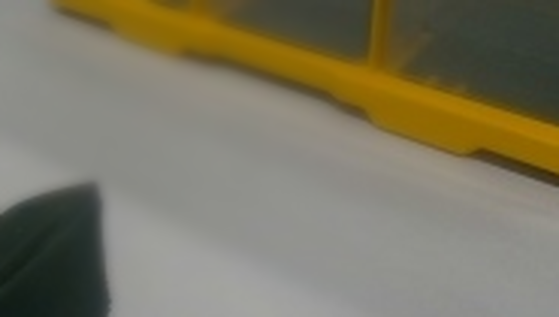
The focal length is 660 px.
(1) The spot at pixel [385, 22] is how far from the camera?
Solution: 330 mm
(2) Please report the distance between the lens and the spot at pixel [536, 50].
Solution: 292 mm
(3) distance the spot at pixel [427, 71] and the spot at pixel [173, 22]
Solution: 161 mm
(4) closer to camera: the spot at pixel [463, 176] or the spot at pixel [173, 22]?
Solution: The spot at pixel [463, 176]
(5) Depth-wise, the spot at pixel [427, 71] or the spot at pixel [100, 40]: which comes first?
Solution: The spot at pixel [427, 71]
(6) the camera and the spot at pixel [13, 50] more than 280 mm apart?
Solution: Yes
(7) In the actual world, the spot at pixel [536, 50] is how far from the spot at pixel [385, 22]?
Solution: 75 mm
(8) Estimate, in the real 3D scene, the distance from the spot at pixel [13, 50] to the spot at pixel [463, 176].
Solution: 292 mm
